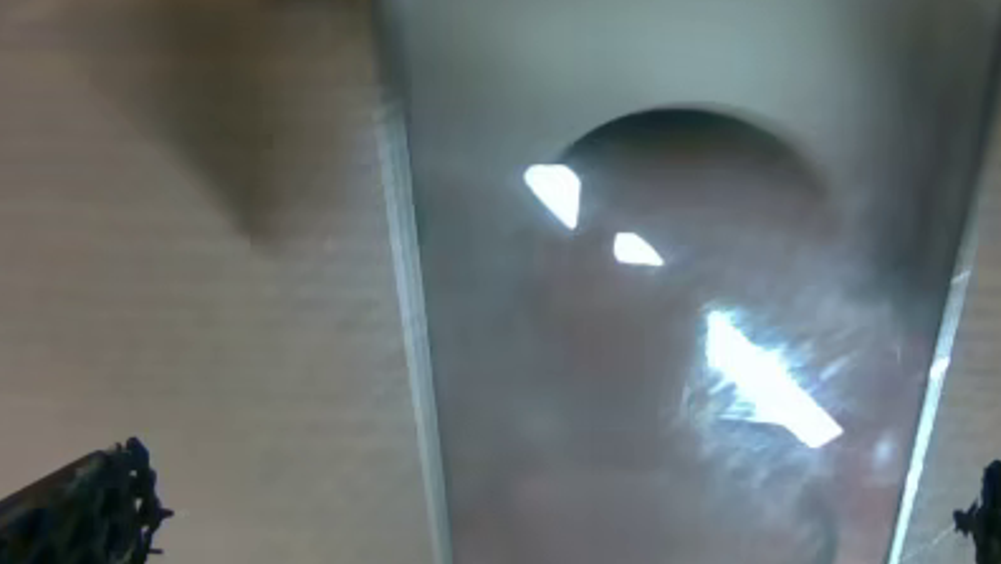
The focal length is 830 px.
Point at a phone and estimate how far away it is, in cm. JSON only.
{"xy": [693, 41], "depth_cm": 9.9}
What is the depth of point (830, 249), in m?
0.113
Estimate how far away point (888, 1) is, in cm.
9.7
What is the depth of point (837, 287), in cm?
11.6
